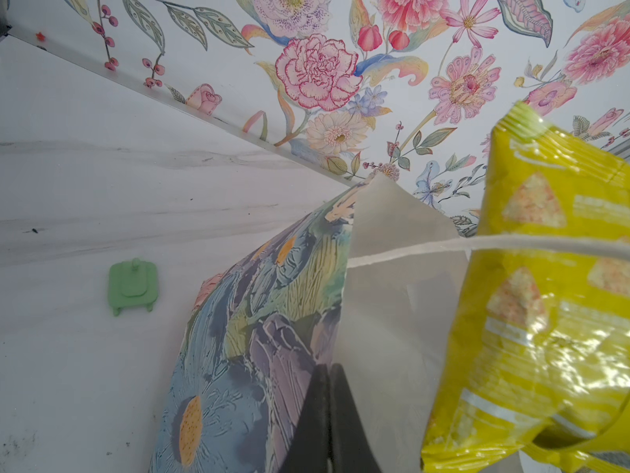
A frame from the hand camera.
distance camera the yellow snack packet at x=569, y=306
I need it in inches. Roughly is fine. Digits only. 3
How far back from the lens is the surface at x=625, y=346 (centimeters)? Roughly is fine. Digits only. 8
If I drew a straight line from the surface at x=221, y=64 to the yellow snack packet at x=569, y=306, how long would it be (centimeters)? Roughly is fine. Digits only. 54
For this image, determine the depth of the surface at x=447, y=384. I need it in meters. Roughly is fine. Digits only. 0.10
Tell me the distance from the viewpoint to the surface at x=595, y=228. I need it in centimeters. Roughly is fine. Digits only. 9
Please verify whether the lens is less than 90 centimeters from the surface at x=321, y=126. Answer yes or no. Yes.
